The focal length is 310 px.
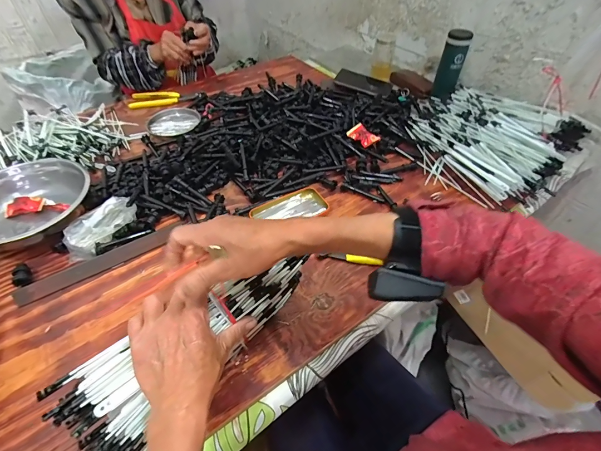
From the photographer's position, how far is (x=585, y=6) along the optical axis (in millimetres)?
733

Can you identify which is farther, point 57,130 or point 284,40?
point 284,40

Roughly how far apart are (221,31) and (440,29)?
4.768ft

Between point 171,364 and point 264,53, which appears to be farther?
point 264,53

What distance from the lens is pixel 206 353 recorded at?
12.34 inches

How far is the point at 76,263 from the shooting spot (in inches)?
21.27

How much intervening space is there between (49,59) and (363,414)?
1.856 m

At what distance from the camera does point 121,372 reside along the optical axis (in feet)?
1.085

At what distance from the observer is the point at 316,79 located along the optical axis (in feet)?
3.423

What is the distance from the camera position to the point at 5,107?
1.431 metres

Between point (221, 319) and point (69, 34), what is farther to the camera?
point (69, 34)

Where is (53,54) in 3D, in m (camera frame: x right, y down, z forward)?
(-1.172, -0.811, 1.469)

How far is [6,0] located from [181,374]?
6.135 ft

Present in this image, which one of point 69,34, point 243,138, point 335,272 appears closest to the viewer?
point 335,272

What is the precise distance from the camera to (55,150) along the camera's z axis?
0.719 meters

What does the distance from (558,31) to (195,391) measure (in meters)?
1.096

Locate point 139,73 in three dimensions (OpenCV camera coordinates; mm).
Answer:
(-588, -558, 1136)

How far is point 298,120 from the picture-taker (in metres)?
0.784

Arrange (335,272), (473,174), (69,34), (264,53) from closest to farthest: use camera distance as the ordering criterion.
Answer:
1. (335,272)
2. (473,174)
3. (69,34)
4. (264,53)

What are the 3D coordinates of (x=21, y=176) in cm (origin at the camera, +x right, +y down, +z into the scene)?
(-54.4, -9.5, 60.5)

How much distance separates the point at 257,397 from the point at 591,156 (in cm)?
101.2

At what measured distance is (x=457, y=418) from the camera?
53.5 cm

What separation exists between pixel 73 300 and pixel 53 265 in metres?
0.099
